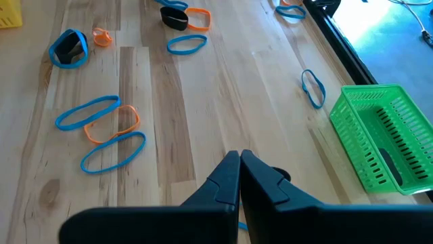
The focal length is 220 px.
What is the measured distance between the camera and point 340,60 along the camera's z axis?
43.2cm

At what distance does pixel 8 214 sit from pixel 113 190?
0.093 m

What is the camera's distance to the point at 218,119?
1.021 ft

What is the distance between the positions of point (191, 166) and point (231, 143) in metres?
0.062

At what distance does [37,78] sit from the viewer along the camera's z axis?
0.954ft

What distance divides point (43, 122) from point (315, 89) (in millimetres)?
399

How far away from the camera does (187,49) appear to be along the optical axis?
372 millimetres

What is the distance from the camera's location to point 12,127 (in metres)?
0.253

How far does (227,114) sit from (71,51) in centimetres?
24.1

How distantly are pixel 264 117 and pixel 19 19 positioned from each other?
39.6 cm

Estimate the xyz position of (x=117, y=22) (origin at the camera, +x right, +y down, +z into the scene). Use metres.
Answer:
(-0.177, -0.170, 0.374)

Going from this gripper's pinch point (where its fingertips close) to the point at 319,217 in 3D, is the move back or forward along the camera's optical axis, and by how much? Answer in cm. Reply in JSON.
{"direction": "back", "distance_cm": 7.2}

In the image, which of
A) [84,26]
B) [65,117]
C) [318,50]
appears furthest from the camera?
[318,50]

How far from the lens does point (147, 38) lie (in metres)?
0.368

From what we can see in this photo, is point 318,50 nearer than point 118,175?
No

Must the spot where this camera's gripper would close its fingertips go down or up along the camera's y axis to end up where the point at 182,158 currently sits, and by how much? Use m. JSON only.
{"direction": "down", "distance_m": 0.027}

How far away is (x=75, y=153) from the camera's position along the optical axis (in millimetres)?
251

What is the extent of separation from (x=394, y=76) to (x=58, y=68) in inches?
91.47

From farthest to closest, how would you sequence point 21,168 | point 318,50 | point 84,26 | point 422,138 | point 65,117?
point 318,50 → point 84,26 → point 422,138 → point 65,117 → point 21,168

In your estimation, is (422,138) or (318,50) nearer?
(422,138)

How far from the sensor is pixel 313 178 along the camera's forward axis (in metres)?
0.291

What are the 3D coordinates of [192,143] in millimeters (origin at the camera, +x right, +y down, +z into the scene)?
(-37, 28, 285)

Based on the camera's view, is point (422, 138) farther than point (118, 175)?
Yes

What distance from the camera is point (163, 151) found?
10.71 inches

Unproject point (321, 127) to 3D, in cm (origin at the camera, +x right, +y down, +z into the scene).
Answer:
(15.4, 0.9, 33.7)

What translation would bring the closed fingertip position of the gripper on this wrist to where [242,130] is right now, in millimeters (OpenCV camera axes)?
(20, -6, 200)

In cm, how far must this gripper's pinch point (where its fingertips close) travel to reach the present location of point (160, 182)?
17.2
